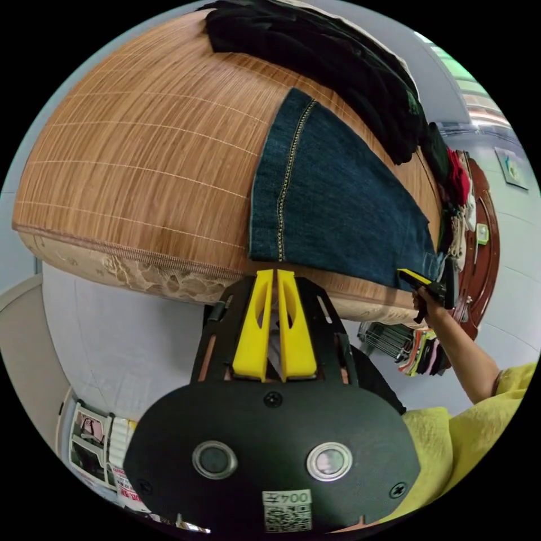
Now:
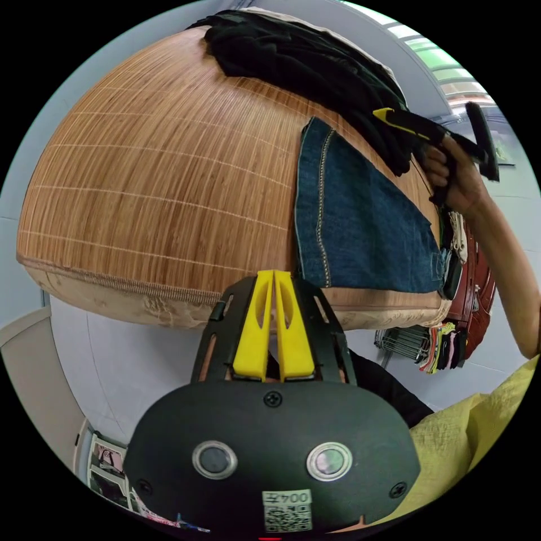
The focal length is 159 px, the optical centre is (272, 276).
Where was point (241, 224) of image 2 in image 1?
[195, 188]
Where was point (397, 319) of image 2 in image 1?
[376, 314]
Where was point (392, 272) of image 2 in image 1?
[374, 261]
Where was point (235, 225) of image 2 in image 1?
[188, 189]
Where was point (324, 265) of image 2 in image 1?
[278, 237]
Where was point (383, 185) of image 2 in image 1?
[375, 167]
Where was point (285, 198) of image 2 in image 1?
[248, 165]
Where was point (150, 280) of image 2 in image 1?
[108, 239]
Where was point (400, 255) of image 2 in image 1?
[386, 245]
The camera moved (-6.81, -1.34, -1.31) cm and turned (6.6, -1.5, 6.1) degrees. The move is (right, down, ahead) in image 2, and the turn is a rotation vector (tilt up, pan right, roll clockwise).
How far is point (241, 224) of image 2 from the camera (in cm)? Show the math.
Match in image 1: (195, 188)
Lens distortion: too large to triangulate
Estimated depth ~ 20.7 cm
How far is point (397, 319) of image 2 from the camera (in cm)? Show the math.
Match in image 1: (376, 314)
Lens distortion: too large to triangulate
Estimated depth ~ 45.8 cm
